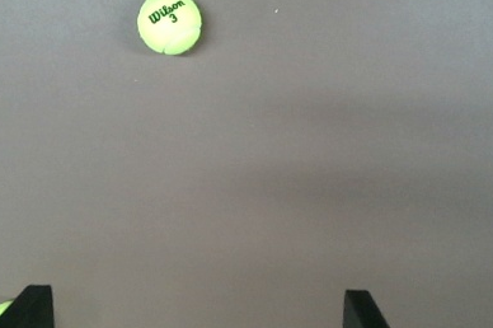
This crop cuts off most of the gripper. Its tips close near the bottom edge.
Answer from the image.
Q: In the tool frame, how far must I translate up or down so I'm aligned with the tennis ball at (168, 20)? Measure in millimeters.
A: 146 mm up.
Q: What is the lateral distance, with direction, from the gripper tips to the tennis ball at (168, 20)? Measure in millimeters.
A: 55 mm left.
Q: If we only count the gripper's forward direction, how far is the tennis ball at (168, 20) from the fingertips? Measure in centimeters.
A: 36.2 cm.
